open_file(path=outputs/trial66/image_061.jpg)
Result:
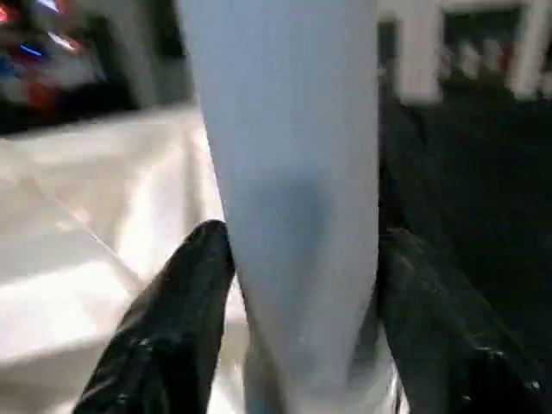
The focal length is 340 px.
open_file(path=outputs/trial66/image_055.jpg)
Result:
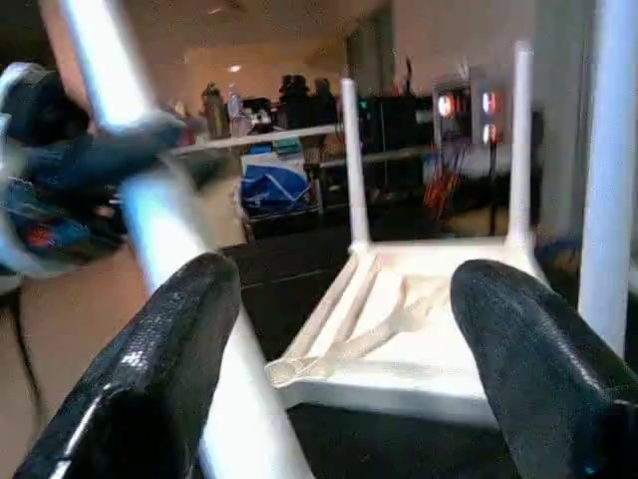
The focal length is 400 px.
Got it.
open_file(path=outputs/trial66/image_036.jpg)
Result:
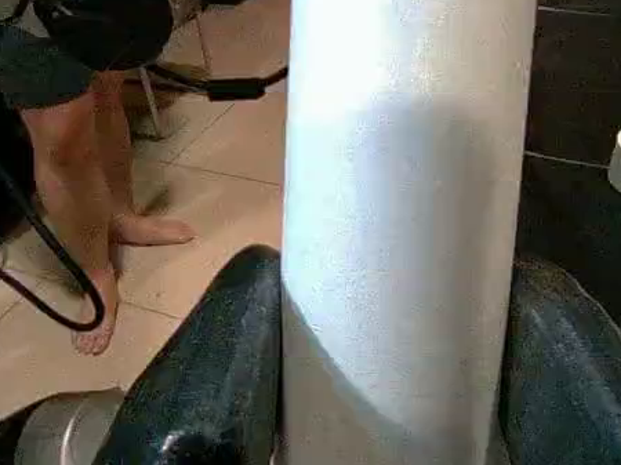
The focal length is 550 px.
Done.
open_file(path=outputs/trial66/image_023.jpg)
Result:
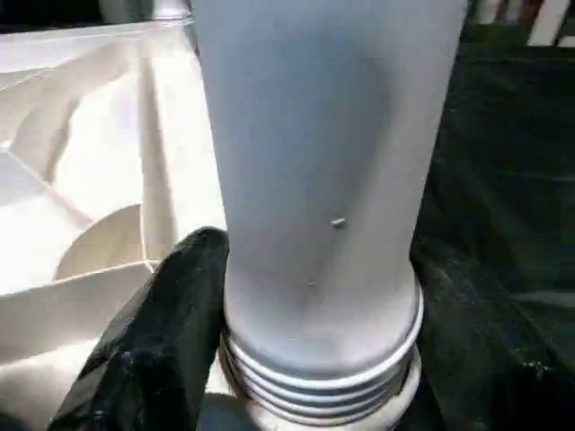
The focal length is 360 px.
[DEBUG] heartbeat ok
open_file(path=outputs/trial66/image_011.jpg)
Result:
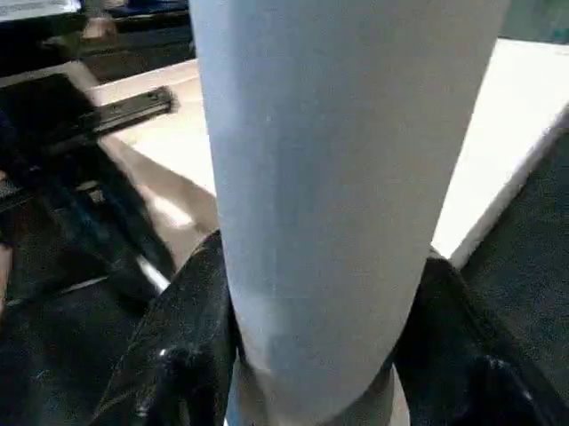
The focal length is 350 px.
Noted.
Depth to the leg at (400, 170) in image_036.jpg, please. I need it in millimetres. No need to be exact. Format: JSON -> {"result_mm": 75}
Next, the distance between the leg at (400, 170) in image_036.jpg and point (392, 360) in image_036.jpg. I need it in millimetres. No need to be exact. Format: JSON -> {"result_mm": 27}
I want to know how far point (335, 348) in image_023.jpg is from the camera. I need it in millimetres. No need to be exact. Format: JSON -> {"result_mm": 68}
